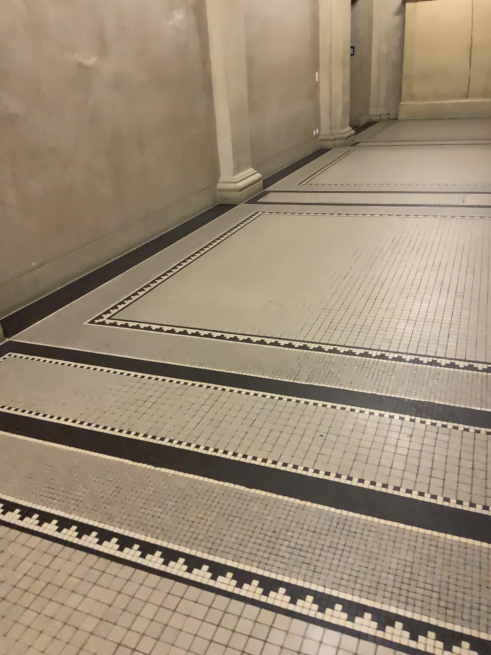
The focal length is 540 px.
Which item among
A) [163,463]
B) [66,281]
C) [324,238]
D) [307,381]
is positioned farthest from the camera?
[324,238]

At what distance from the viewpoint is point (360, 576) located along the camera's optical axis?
1.53 m

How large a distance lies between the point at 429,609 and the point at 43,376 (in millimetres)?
2046

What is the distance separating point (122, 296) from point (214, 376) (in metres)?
1.32

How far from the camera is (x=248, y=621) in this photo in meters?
1.42

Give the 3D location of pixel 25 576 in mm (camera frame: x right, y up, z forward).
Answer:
(-650, -758, 1614)

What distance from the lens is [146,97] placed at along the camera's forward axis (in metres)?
4.66

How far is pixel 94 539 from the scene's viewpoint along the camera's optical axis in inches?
67.9

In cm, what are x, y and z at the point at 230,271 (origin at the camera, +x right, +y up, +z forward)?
(-10, 36, 400)

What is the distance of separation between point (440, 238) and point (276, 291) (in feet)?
5.45

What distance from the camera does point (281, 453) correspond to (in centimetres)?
206

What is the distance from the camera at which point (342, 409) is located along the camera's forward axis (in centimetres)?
229

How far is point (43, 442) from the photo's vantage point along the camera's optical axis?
221 centimetres

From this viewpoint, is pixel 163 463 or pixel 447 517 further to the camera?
pixel 163 463

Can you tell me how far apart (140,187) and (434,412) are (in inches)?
134

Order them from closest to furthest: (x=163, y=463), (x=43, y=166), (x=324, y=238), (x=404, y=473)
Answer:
(x=404, y=473), (x=163, y=463), (x=43, y=166), (x=324, y=238)

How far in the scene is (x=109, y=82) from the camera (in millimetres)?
4184

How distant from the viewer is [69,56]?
3.73 metres

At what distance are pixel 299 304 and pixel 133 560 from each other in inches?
79.3

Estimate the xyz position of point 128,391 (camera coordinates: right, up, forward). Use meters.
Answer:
(-0.55, -0.33, 2.55)

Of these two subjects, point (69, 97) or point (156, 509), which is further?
point (69, 97)

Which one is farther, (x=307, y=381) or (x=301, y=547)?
(x=307, y=381)

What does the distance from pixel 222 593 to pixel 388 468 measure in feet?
2.45
